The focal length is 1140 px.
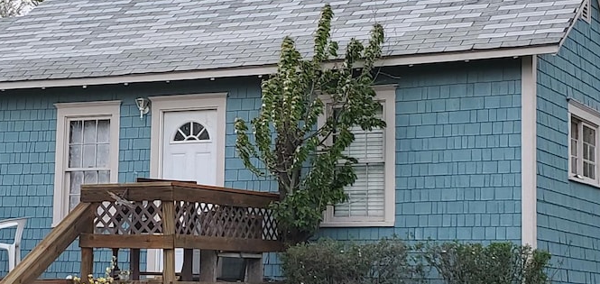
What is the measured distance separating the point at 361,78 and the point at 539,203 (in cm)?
237

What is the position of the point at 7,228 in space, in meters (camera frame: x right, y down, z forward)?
(-3.88, 1.15, 14.81)

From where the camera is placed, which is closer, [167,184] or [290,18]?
[167,184]

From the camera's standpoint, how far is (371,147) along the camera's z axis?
13353 mm

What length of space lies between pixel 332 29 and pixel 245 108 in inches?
55.9

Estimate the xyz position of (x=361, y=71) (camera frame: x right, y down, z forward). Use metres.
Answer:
(0.70, -0.80, 13.11)

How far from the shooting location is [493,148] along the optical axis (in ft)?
41.9

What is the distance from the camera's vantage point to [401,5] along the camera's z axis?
554 inches

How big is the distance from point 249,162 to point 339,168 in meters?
1.02

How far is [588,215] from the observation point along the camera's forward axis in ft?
47.0

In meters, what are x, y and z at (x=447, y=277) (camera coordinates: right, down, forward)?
(1.50, 1.39, 11.74)

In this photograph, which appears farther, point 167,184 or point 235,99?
point 235,99

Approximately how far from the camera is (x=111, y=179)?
14.3 metres

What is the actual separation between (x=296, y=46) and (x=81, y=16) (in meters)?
4.19

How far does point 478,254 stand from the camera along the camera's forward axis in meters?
11.5

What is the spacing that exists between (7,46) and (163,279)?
5.99 m

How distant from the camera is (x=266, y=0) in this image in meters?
15.4

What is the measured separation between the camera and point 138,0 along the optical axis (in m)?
16.6

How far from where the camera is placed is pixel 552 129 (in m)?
13.3

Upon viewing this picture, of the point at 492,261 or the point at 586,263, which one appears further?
the point at 586,263

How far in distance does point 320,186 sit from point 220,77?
200 cm
